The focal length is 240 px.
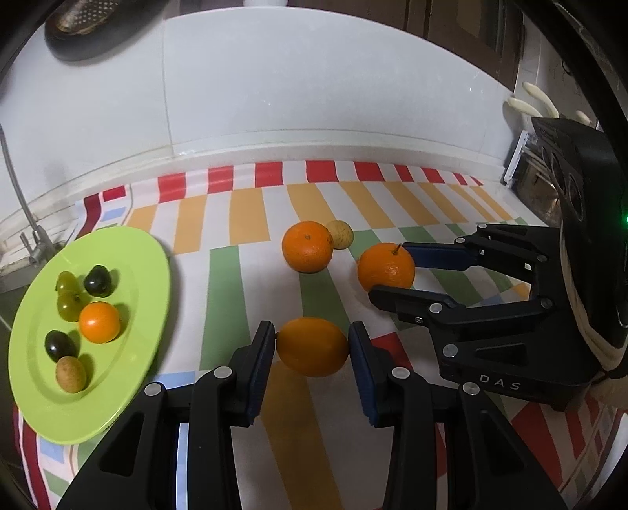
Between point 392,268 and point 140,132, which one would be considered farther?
point 140,132

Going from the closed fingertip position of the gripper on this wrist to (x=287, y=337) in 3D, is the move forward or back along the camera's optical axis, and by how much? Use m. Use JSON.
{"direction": "back", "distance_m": 0.018}

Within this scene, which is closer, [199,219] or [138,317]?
[138,317]

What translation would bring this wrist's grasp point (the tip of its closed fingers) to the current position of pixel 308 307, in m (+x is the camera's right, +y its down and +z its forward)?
(-0.001, -0.005, 0.043)

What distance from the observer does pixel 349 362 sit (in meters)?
0.145

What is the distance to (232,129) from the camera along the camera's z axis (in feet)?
0.888

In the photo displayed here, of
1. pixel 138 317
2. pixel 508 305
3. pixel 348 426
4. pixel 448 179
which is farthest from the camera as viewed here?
pixel 448 179

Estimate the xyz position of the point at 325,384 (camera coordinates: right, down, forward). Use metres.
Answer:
(0.009, 0.072, 0.135)

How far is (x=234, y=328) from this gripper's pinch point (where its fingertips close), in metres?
0.059

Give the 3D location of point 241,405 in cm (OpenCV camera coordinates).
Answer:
(-2.2, 4.5, 6.6)

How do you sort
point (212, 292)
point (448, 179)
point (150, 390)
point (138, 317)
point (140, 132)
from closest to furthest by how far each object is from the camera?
1. point (150, 390)
2. point (138, 317)
3. point (212, 292)
4. point (140, 132)
5. point (448, 179)

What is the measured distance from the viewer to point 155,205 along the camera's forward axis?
0.850 feet

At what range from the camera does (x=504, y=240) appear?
13.0 centimetres

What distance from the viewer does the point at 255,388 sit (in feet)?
0.246

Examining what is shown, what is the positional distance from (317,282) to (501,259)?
0.140 m

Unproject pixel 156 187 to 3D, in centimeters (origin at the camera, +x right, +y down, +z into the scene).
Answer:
(-20.9, -10.6, 26.3)

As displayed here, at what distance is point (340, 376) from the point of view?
139mm

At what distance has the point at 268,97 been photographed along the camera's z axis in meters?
0.253

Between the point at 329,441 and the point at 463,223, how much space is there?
30.6 centimetres

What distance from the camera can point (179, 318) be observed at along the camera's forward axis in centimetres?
15.6

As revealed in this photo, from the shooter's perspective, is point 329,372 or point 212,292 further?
point 212,292

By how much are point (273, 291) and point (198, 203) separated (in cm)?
16.5

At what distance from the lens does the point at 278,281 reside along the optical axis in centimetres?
18.9

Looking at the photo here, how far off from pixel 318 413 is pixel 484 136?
1.909ft

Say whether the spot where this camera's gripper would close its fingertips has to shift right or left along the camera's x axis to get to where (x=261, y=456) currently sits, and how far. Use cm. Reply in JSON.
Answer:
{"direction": "left", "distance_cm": 2.7}

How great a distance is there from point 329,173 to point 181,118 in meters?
0.222
